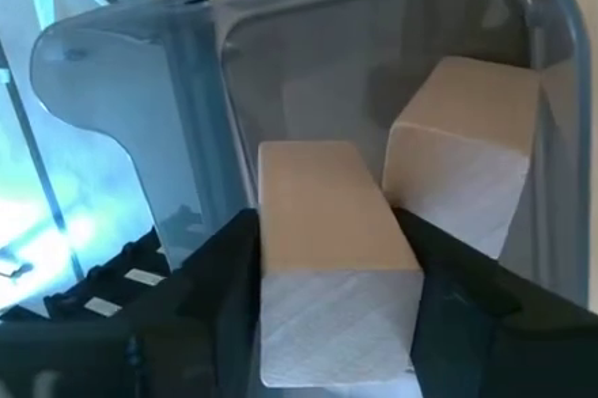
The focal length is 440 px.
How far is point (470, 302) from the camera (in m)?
0.07
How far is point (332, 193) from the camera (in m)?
0.10
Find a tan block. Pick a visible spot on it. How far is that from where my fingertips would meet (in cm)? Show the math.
Where the fingertips would meet: at (331, 224), depth ~ 10.9 cm
Tan block: at (332, 235), depth ~ 8.4 cm
Ahead = object depth - fingertip depth = 8.4 - 10.9 = -2.5 cm
Right of the fingertips ~ -0.2 cm
Down from the fingertips ~ -0.2 cm
Straight-line distance = sqrt(ahead**2 + right**2 + down**2) = sqrt((-2.5)**2 + (-0.2)**2 + (-0.2)**2) = 2.5 cm
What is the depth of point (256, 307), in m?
0.08
